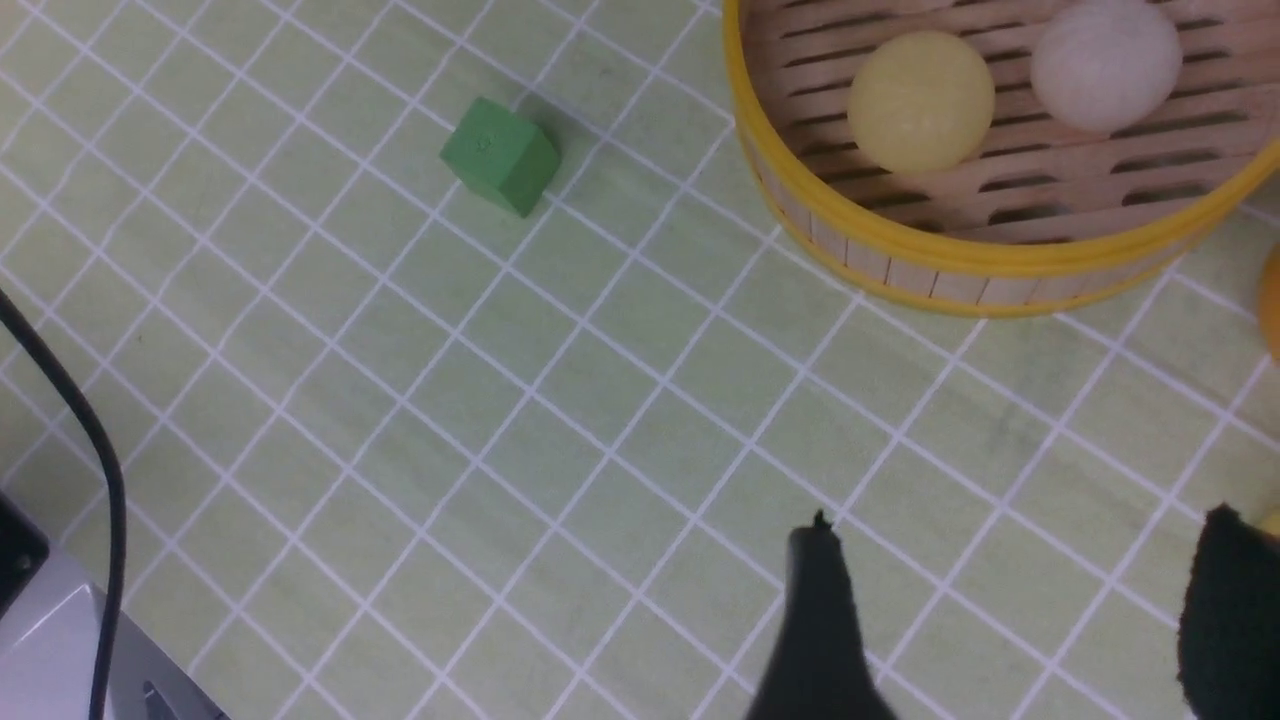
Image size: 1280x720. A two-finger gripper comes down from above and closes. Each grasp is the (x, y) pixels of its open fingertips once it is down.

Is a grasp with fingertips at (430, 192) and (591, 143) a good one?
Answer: Yes

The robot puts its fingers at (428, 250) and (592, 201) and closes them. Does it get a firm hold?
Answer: No

